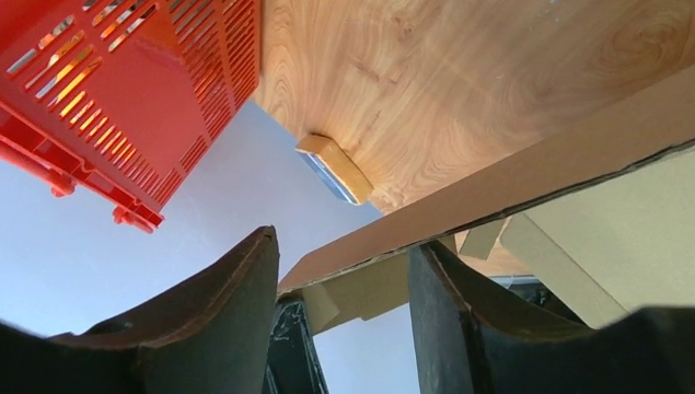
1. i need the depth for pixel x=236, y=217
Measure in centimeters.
75.2 centimeters
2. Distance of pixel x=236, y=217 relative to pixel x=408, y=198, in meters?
0.292 meters
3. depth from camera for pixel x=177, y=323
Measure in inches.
3.0 inches
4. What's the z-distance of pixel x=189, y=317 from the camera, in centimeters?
7.9 centimeters
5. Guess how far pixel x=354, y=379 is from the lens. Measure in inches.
29.3 inches
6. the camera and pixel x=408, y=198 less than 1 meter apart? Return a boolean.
true
